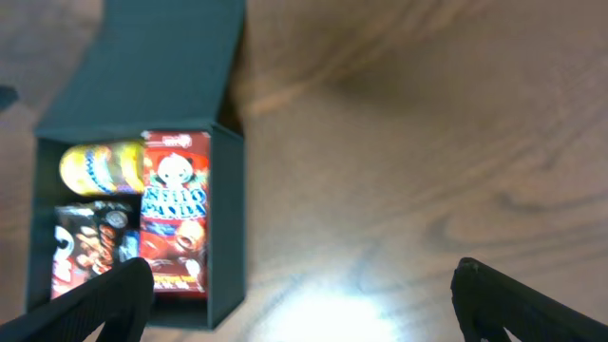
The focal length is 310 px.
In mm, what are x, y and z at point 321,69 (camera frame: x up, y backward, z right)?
(113, -349, 23)

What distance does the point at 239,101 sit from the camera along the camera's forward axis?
0.362m

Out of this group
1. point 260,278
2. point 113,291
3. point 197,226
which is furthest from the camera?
point 260,278

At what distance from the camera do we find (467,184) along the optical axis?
0.313 meters

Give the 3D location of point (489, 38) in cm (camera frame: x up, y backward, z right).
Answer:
(13.8, -32.2, 19.9)

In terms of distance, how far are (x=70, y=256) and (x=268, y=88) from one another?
0.865ft

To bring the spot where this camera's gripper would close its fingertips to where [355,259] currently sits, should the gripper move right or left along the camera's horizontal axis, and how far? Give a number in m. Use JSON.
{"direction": "right", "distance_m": 0.058}

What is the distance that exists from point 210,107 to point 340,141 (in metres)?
0.140

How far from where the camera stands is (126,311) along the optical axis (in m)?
0.083

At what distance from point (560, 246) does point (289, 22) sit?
0.367 metres

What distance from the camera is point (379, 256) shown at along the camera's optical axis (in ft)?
1.053

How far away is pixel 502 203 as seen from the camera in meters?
0.305

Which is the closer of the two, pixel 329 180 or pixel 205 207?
pixel 205 207

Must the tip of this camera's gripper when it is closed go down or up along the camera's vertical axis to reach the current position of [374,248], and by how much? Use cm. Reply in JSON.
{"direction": "down", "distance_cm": 4.8}

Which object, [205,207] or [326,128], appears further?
[326,128]

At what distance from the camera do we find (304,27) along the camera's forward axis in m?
0.357

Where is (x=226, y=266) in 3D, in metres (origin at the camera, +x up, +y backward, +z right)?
(-0.093, -0.294, -0.071)

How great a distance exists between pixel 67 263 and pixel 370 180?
0.312m

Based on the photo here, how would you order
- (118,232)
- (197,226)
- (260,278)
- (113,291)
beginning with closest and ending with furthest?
(113,291), (197,226), (118,232), (260,278)

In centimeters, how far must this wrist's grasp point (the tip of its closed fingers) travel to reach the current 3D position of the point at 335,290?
25.1

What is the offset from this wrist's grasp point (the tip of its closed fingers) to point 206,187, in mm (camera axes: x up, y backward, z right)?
(19, -180, -84)

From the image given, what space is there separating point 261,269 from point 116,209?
16.1 centimetres

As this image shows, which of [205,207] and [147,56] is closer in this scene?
[205,207]

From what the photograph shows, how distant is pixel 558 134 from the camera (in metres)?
0.302

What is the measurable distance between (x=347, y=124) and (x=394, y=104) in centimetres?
5.5

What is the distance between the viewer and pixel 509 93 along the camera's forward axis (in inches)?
12.34

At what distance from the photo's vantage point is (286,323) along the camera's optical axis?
0.331m
